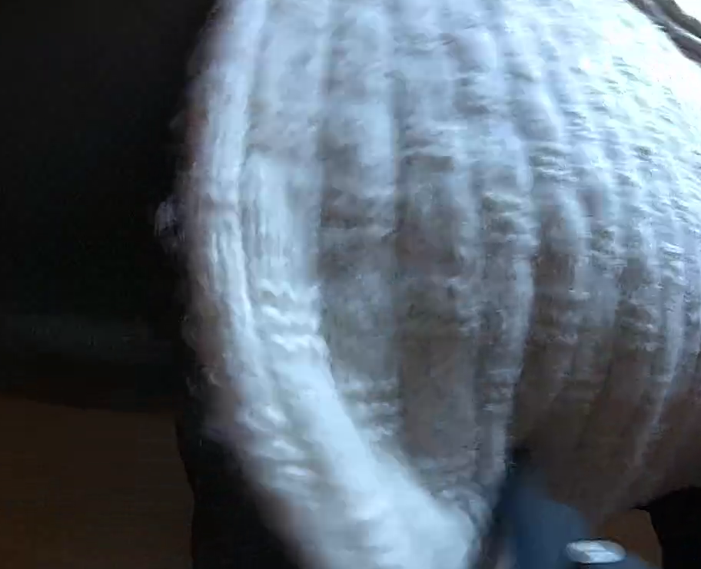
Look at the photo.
Give the depth of the point at (x=370, y=266) relative to the camera. Answer in centimeters. Digits only. Answer: 9
Tell me the distance from the camera to the point at (x=656, y=394). Answer in centimeters. Digits only. Answer: 10
I need the actual distance from the point at (x=384, y=377) to the point at (x=656, y=394), not the on-screen one. Answer in centimeters. Digits only. Answer: 7
I'd like the distance from the camera to the point at (x=426, y=393). Answer in centimeters. Digits only. Answer: 9
I need to know: is the point at (x=384, y=377) over 10 centimetres from the camera? True or false? Answer: False
Give me the range from the camera to the point at (x=602, y=418). Answer in centimeters. Digits only. Answer: 10
